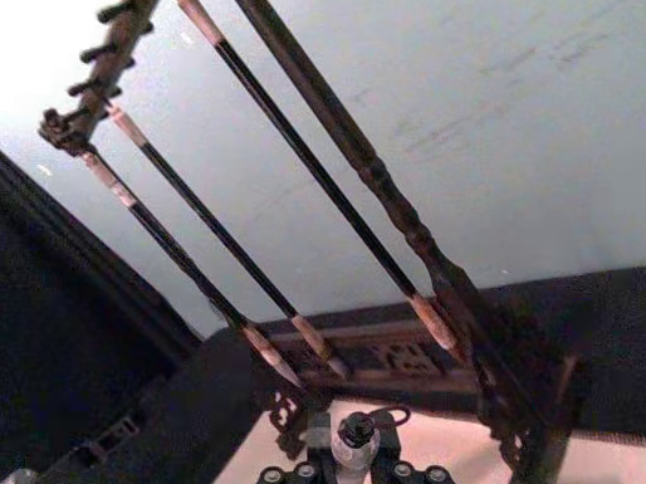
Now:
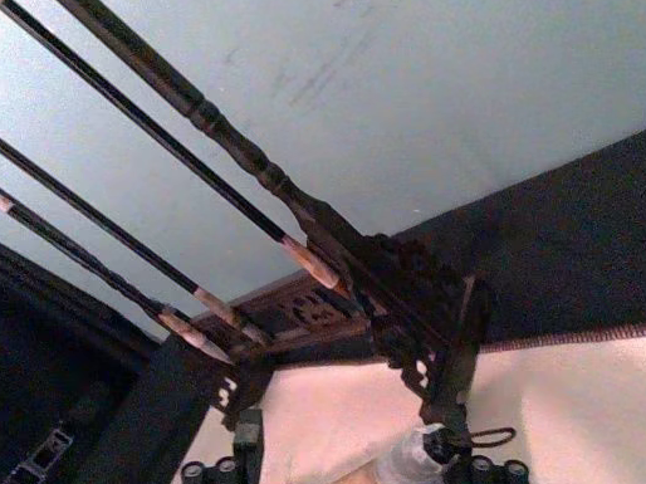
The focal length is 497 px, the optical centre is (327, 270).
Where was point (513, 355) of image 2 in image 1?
[610, 447]
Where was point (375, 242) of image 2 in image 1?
[496, 312]
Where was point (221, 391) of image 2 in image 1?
[282, 410]
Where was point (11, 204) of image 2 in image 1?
[134, 200]
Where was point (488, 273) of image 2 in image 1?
[586, 356]
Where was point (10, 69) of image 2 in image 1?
[138, 67]
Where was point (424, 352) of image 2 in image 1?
[521, 427]
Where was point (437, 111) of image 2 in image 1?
[557, 185]
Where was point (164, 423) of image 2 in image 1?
[205, 423]
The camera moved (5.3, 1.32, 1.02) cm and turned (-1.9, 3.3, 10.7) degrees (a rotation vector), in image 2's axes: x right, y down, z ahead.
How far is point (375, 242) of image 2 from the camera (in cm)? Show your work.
Match in image 1: (496, 312)
Lens distortion: small
With the camera's turn undone = (496, 312) rotated by (1.9, -3.3, -10.7) degrees = (468, 266)
Disparity in x = 468 - 375 = 93 px
Pixels from centre = 468 - 327 = 141 px
Depth = (focal length × move right - pixels from centre × move ahead) / disparity = (497 × 5.3 - 141 × 1.02) / 93 = (2634.1 - 143.82) / 93 = 2490.28 / 93 = 26.8 cm
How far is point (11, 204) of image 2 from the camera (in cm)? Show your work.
Match in image 1: (134, 200)
Lens distortion: small
With the camera's turn undone = (134, 200) rotated by (1.9, -3.3, -10.7) degrees = (88, 222)
Disparity in x = 88 - 11 = 77 px
Pixels from centre = 88 - 327 = -239 px
Depth = (focal length × move right - pixels from centre × move ahead) / disparity = (497 × 5.3 - (-239) × 1.02) / 77 = (2634.1 - (-243.78)) / 77 = 2877.88 / 77 = 37.4 cm
